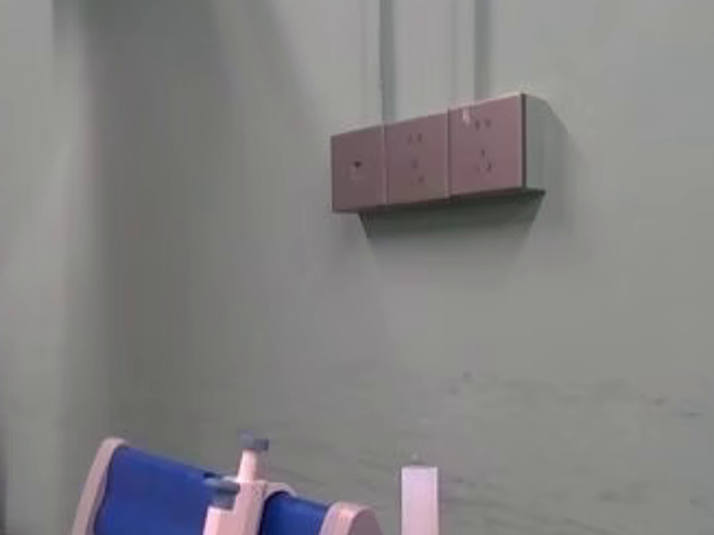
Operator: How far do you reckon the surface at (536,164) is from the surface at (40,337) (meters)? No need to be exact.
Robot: About 1.13 meters.
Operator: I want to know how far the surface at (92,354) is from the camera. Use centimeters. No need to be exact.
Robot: Around 146 centimeters.
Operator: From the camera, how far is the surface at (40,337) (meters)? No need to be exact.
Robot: I'd estimate 1.61 meters.
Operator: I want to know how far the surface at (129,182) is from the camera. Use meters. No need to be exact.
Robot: Its depth is about 1.38 meters.
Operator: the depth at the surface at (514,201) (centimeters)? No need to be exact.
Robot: That's 84 centimeters.
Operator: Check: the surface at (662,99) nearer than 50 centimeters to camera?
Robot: Nope
